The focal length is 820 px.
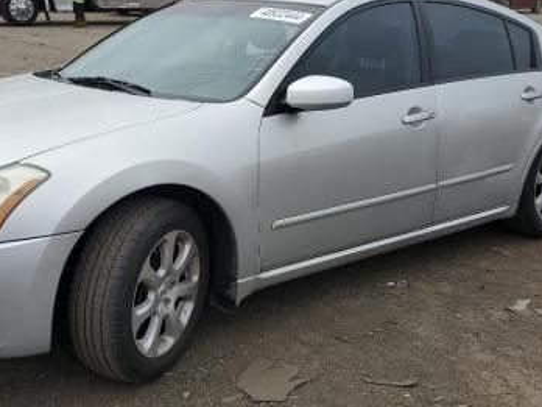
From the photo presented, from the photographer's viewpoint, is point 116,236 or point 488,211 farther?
point 488,211

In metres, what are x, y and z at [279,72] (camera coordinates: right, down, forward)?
(0.04, -0.57, 3.60)

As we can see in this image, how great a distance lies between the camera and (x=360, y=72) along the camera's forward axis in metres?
3.94

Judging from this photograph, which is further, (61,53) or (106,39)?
(61,53)

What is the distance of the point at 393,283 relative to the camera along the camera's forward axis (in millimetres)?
4365

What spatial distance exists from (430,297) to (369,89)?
1.10 m

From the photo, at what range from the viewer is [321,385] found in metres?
3.31

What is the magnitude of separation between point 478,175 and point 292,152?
1414mm

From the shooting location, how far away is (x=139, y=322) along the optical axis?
10.3ft

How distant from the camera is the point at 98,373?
311 centimetres

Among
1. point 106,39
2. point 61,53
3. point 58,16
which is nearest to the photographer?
point 106,39

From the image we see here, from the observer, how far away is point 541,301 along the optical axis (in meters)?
4.22

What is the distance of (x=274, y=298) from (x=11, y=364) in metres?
1.33

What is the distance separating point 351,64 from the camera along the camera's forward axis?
3.91m

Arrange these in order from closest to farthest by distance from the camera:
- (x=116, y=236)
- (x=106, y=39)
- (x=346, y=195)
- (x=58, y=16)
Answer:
1. (x=116, y=236)
2. (x=346, y=195)
3. (x=106, y=39)
4. (x=58, y=16)

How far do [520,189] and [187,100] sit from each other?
228 centimetres

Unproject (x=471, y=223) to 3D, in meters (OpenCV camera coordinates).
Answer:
(1.10, 0.11, 4.60)

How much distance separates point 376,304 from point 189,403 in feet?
4.21

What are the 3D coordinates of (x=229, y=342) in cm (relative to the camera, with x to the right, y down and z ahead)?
(-18, 61, 365)

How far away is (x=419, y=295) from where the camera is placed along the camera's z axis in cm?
422

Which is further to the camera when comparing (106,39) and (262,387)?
(106,39)

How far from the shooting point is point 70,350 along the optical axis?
349 centimetres

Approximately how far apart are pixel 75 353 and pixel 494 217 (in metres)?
2.61
